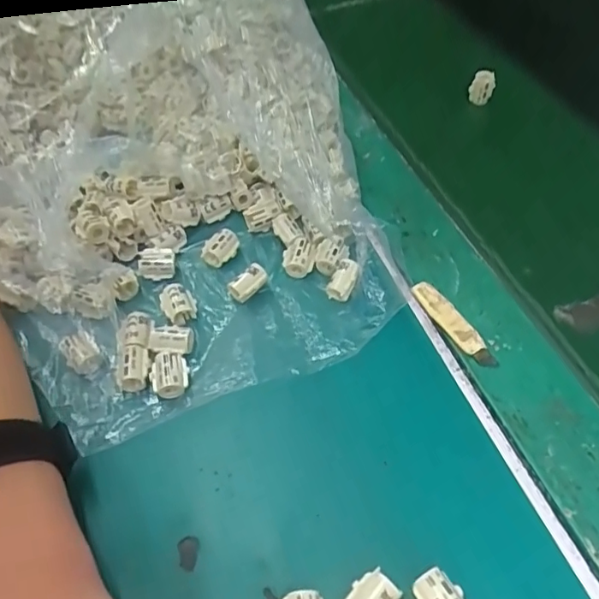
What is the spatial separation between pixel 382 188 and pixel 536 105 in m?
0.178

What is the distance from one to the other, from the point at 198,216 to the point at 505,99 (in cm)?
25.8

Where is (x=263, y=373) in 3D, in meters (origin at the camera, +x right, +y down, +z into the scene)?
(-0.018, 0.038, 0.285)

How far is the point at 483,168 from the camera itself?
0.474 m

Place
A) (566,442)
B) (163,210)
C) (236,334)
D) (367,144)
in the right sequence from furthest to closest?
(367,144)
(163,210)
(236,334)
(566,442)

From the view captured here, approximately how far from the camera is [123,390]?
292 millimetres

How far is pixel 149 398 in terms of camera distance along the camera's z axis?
29.2 centimetres

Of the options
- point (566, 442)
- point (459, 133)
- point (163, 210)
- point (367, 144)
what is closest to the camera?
point (566, 442)

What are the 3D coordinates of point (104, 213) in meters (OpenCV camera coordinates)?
(-0.117, -0.052, 0.336)

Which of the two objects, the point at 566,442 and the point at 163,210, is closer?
the point at 566,442

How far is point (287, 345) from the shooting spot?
11.73 inches

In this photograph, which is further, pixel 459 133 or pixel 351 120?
pixel 459 133

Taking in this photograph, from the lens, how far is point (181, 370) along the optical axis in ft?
0.956

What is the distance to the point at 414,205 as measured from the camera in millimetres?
358

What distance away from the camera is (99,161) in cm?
32.1

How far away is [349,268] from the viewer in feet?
1.032

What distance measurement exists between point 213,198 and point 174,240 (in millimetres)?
36

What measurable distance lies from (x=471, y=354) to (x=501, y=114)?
238 millimetres

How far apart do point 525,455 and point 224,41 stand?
299 millimetres

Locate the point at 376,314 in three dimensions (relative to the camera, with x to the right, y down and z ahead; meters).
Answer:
(0.041, 0.008, 0.299)

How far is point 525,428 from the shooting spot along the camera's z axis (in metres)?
0.270

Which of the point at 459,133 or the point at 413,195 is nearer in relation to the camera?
the point at 413,195
